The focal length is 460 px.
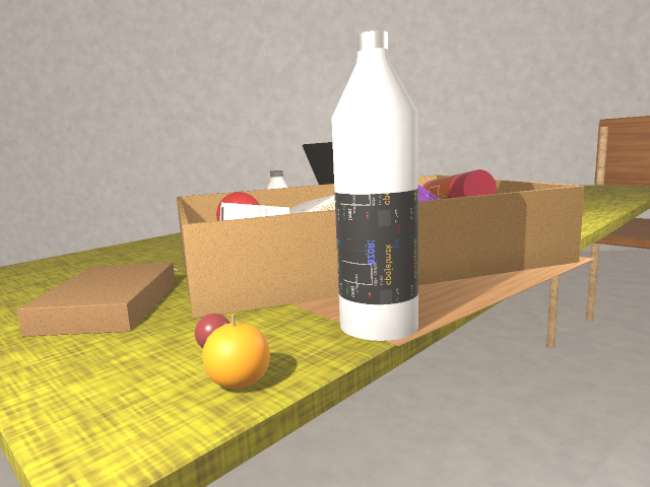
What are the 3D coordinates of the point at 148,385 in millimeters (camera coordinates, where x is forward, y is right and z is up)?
(412, -162, -130)

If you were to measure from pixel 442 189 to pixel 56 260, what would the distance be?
31.35 inches

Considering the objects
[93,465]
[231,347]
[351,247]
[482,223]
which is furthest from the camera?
[482,223]

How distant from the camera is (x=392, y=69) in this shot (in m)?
0.464

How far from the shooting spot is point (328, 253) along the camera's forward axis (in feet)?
2.027

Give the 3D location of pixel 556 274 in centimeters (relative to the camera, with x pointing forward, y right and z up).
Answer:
(69.9, 33.5, -4.5)

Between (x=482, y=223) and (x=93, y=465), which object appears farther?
(x=482, y=223)

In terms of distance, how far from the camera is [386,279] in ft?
1.563

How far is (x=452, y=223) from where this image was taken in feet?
2.202

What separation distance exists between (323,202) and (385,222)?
0.261 metres

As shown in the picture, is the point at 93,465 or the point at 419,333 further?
the point at 419,333

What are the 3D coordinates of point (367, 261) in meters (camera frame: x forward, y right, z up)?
(0.475, 0.043, -0.018)

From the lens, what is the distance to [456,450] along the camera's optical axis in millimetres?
1255

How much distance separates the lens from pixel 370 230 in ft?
1.532

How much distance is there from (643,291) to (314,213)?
8.060 feet

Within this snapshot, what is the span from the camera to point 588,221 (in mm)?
1090

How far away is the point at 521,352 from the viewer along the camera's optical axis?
71.39 inches

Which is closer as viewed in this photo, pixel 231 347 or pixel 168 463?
pixel 168 463

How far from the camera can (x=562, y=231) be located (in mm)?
737

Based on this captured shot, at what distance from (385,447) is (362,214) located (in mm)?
1004

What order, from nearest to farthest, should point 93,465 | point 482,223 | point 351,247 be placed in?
point 93,465 < point 351,247 < point 482,223

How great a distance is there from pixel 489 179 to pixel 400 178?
357mm

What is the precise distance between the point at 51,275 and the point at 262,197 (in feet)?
1.426
